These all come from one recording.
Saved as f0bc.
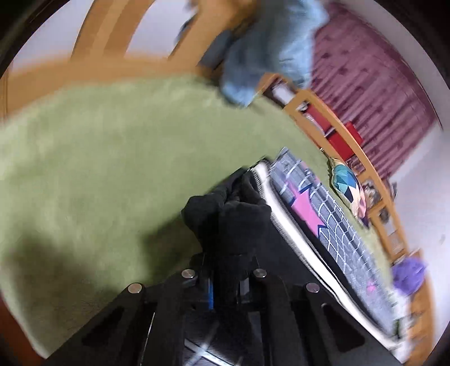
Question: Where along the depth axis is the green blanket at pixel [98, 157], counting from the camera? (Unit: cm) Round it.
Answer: The picture puts the green blanket at pixel [98, 157] at a depth of 13 cm.

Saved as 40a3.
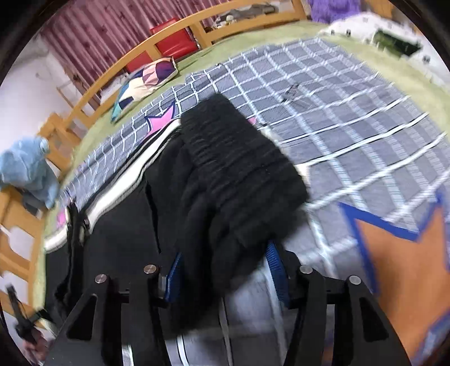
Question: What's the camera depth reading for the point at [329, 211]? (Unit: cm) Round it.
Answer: The point at [329, 211] is at a depth of 12 cm.

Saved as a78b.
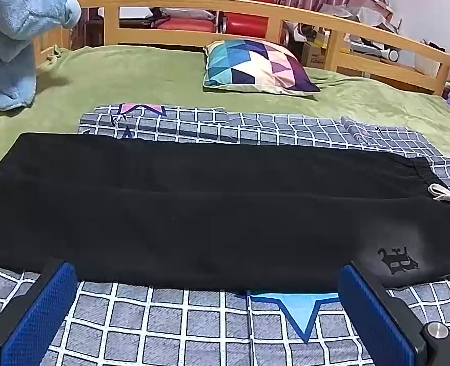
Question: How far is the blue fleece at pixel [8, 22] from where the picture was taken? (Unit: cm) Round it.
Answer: Looking through the camera, the blue fleece at pixel [8, 22] is about 53 cm away.

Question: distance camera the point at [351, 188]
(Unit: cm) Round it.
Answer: The z-distance from the camera to the point at [351, 188] is 57 cm.

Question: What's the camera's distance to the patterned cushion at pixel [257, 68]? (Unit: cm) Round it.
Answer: From where the picture was taken, the patterned cushion at pixel [257, 68] is about 94 cm away.

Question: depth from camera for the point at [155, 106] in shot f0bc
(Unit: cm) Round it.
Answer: Looking through the camera, the point at [155, 106] in shot f0bc is about 24 cm away.

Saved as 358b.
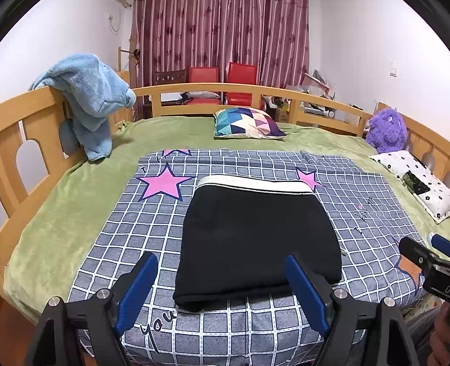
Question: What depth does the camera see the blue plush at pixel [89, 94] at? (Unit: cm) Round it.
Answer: The estimated depth of the blue plush at pixel [89, 94] from the camera is 52 cm.

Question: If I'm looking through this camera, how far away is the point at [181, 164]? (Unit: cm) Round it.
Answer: The depth of the point at [181, 164] is 64 cm.

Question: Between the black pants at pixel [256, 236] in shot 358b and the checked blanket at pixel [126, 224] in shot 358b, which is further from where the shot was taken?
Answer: Of the checked blanket at pixel [126, 224] in shot 358b and the black pants at pixel [256, 236] in shot 358b, the more distant from the viewpoint is the checked blanket.

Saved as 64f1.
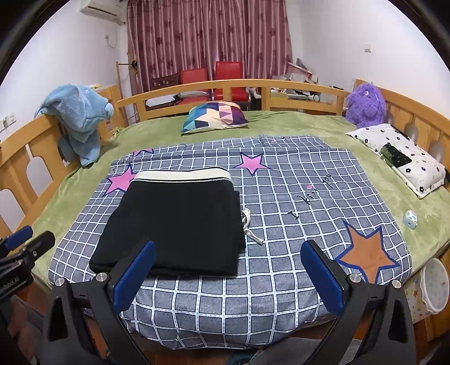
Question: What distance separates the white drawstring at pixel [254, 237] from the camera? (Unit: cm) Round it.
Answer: The depth of the white drawstring at pixel [254, 237] is 35 cm.

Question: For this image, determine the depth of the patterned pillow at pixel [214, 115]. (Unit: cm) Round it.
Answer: The depth of the patterned pillow at pixel [214, 115] is 90 cm.

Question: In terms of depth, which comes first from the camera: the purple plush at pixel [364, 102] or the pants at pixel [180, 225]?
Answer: Checking the purple plush at pixel [364, 102] against the pants at pixel [180, 225], the one with less depth is the pants.

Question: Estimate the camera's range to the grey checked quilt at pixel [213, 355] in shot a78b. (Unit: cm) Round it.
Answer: The distance from the camera to the grey checked quilt at pixel [213, 355] in shot a78b is 30 cm.

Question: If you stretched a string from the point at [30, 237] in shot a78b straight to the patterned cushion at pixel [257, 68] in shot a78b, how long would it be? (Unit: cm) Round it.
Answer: Taking depth into account, the point at [30, 237] in shot a78b and the patterned cushion at pixel [257, 68] in shot a78b are 81 cm apart.

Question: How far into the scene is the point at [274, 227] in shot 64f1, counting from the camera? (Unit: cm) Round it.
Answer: In camera coordinates, the point at [274, 227] in shot 64f1 has a depth of 38 cm.

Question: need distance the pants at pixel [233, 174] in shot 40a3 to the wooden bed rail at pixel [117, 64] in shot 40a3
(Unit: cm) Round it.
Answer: From the pants at pixel [233, 174] in shot 40a3 to the wooden bed rail at pixel [117, 64] in shot 40a3 it is 109 cm.

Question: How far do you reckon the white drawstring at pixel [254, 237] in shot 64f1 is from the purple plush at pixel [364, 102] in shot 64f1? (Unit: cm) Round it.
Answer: The real-world distance between the white drawstring at pixel [254, 237] in shot 64f1 and the purple plush at pixel [364, 102] in shot 64f1 is approximately 127 cm.

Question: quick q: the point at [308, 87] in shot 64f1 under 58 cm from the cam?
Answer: no

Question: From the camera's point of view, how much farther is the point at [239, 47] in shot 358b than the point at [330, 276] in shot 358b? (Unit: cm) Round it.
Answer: Relative to the point at [330, 276] in shot 358b, the point at [239, 47] in shot 358b is further back by 175 cm.

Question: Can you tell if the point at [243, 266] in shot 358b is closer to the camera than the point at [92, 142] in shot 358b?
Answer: yes

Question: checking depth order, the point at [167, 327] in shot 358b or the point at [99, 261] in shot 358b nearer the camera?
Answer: When the point at [167, 327] in shot 358b and the point at [99, 261] in shot 358b are compared by distance to the camera, the closer is the point at [167, 327] in shot 358b.

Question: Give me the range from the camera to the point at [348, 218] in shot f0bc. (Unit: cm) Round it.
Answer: Looking through the camera, the point at [348, 218] in shot f0bc is about 59 cm away.

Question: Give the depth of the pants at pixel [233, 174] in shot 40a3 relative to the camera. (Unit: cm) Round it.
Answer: The pants at pixel [233, 174] in shot 40a3 is at a depth of 11 cm.

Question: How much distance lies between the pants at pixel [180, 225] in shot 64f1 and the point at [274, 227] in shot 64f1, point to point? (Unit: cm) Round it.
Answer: The distance separating the pants at pixel [180, 225] in shot 64f1 and the point at [274, 227] in shot 64f1 is roughly 20 cm.

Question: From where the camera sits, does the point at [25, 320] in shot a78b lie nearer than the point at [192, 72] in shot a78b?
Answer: yes

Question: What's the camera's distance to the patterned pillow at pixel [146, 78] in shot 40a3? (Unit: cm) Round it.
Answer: The distance from the camera to the patterned pillow at pixel [146, 78] in shot 40a3 is 56 cm.

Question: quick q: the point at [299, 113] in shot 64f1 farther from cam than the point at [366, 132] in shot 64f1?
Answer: yes

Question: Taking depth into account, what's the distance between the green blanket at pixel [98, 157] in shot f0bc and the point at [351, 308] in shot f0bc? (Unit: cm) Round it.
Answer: A straight line from the green blanket at pixel [98, 157] in shot f0bc to the point at [351, 308] in shot f0bc would be 46 cm long.

